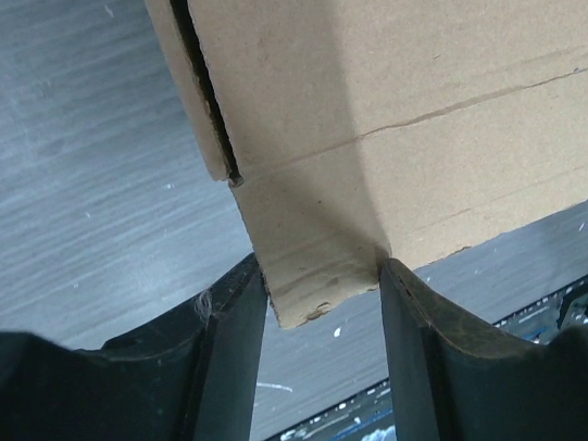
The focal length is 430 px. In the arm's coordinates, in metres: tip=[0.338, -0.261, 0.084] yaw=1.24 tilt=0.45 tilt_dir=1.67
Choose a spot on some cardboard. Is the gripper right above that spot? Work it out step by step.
Cardboard: pixel (424, 100)
Going straight down, the gripper lands at: (320, 256)
Error right in the picture ~ 0.034 m
Error up in the picture ~ 0.053 m
Picture right, in the arm's axes = (cos(yaw), sin(yaw)) = (cos(1.24), sin(1.24)) = (0.325, 0.946)
Picture up, in the arm's axes = (-sin(yaw), cos(yaw)) = (-0.946, 0.325)
Move = error right * picture right + error up * picture up = 0.034 * (0.325, 0.946) + 0.053 * (-0.946, 0.325) = (-0.039, 0.049) m
Goal = tip + move = (0.338, -0.261) + (-0.039, 0.049) = (0.299, -0.212) m
Distance to move = sqrt((-0.039)**2 + 0.049**2) = 0.063 m
Lined up (within 0.02 m)? 0.063 >= 0.02, so no
